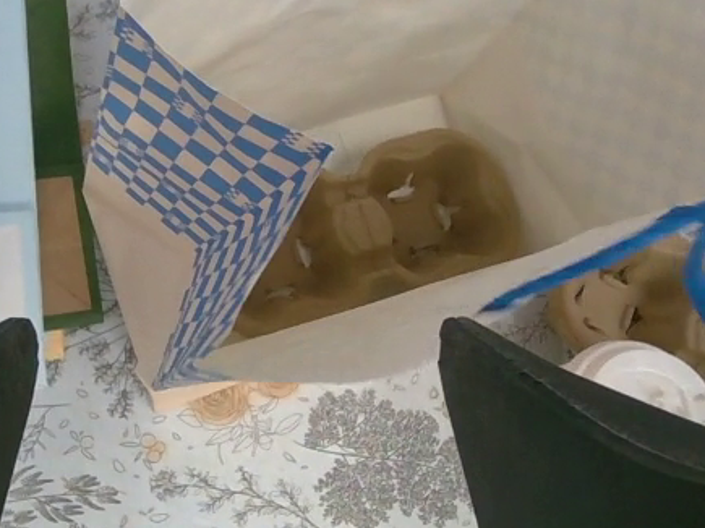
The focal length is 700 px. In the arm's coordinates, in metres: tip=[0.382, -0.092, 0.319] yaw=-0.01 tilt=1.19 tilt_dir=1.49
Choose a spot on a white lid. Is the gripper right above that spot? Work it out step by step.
White lid: at (632, 368)
Where the gripper would land: (158, 411)
Error right in the image ≈ 0.240 m
Error up in the image ≈ 0.018 m
Image right, in the arm's axes = (cos(yaw), sin(yaw)) = (cos(-0.01), sin(-0.01)) = (1.000, -0.010)
Image up, in the arm's axes = (-sin(yaw), cos(yaw)) = (0.010, 1.000)
Move = error right × image right + error up × image up = 0.240 × (1.000, -0.010) + 0.018 × (0.010, 1.000) = (0.240, 0.016) m
New position = tip + move = (0.382, -0.092) + (0.240, 0.016) = (0.622, -0.076) m
Length of the move = √(0.240² + 0.016²) = 0.241 m
Lined up (within 0.02 m)? 0.241 ≥ 0.02, so no
